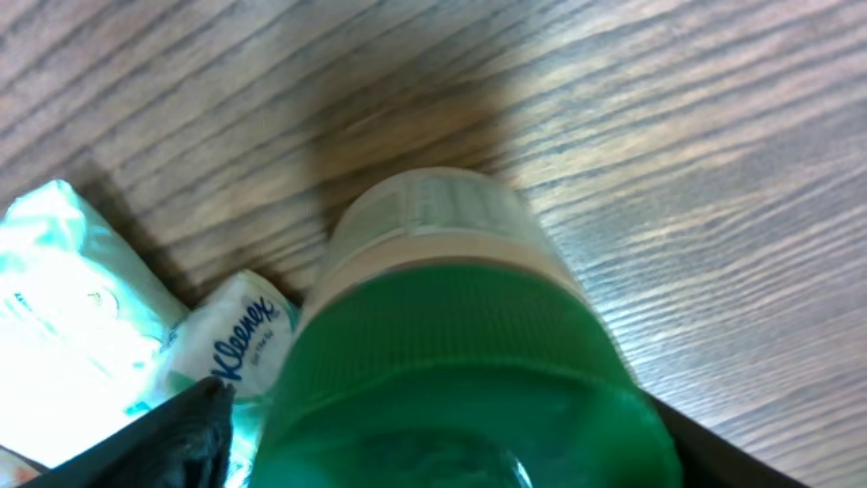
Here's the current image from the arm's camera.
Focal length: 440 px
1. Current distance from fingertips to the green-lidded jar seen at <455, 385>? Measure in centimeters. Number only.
4
